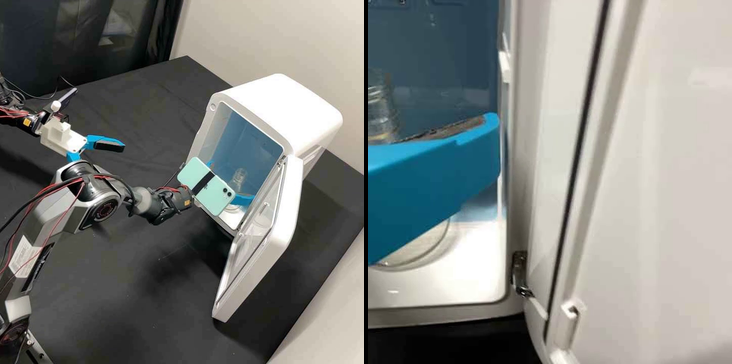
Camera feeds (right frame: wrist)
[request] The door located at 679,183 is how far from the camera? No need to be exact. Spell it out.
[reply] four inches
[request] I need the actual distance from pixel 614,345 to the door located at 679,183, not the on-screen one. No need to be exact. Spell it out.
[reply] three inches
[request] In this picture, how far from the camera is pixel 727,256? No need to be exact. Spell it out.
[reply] four inches
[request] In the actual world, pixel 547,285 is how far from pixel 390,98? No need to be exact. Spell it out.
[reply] six inches
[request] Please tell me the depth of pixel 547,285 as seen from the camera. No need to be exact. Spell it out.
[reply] seven inches
